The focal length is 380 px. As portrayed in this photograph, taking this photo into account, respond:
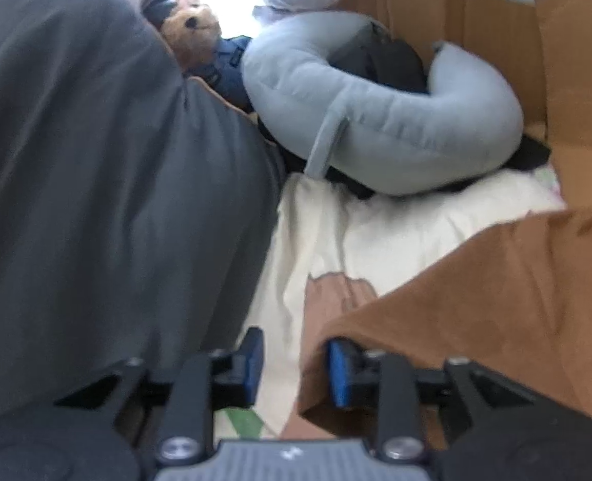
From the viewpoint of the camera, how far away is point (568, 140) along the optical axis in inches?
17.30

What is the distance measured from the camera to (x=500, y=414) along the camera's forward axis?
0.064m

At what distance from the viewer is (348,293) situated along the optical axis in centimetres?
30.0

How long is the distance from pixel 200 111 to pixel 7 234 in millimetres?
199

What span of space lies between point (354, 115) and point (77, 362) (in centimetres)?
27.5

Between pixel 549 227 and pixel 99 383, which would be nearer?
pixel 99 383

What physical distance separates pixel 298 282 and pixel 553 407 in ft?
0.865

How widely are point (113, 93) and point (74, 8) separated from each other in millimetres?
86

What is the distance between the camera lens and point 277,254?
32.9 centimetres

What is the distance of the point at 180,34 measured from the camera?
0.362 m

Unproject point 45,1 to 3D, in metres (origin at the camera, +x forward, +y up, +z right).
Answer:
(0.208, 0.191, -0.199)

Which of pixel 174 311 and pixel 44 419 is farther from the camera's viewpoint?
pixel 174 311

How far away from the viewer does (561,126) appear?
434mm

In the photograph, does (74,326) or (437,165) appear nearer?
(74,326)

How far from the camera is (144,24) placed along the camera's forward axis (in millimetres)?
305

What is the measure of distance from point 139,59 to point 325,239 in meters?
0.231

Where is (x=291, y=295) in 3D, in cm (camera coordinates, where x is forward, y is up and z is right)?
(31.7, -4.6, -0.4)

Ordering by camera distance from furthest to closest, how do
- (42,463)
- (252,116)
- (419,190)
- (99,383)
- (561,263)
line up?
(252,116) → (419,190) → (561,263) → (99,383) → (42,463)

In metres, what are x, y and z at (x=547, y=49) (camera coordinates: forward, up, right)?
(0.374, 0.252, 0.333)

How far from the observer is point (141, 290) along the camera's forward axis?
10.20 inches

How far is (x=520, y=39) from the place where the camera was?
38.4cm

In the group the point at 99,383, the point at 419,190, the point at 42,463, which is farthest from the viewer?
the point at 419,190

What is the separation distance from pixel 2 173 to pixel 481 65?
0.463 metres
